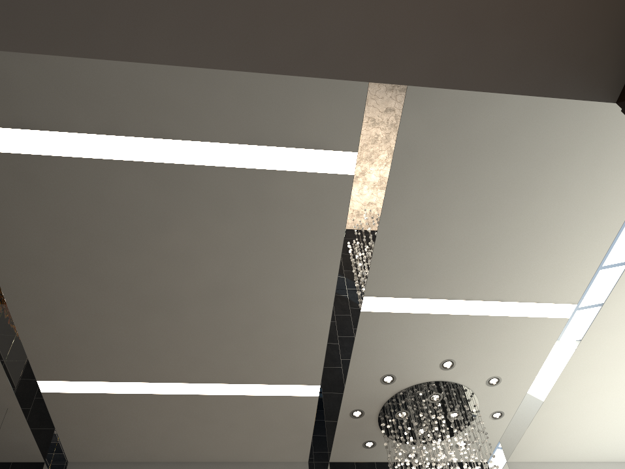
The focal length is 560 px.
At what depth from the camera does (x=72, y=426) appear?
6.62 meters

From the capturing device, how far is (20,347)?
5.86 metres

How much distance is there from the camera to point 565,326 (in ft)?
20.3

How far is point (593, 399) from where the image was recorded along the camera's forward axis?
697 centimetres

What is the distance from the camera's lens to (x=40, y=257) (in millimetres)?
5275

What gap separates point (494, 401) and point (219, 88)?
16.0ft

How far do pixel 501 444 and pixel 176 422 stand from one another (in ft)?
14.6

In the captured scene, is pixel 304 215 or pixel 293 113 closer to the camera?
pixel 293 113

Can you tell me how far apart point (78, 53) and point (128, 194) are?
12.7 ft

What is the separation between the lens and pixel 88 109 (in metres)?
4.60

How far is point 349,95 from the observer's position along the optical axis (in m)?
4.67

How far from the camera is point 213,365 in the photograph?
6187 millimetres

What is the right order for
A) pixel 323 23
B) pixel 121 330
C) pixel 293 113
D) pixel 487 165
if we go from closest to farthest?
1. pixel 323 23
2. pixel 293 113
3. pixel 487 165
4. pixel 121 330

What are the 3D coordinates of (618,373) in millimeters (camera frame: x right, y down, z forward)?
(3771, 1675, 6707)

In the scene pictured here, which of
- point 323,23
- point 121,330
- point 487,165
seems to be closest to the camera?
point 323,23

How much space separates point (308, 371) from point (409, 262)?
1.78 meters

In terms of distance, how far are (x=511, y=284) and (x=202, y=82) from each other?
3482mm

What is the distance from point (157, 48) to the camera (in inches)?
50.8

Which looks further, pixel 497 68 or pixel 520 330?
pixel 520 330

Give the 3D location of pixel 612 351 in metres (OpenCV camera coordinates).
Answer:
(3.54, 1.35, 6.48)

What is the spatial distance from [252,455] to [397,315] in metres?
2.99

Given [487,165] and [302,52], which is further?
[487,165]

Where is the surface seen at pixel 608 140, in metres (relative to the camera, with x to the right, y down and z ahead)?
(2.47, -0.76, 5.01)
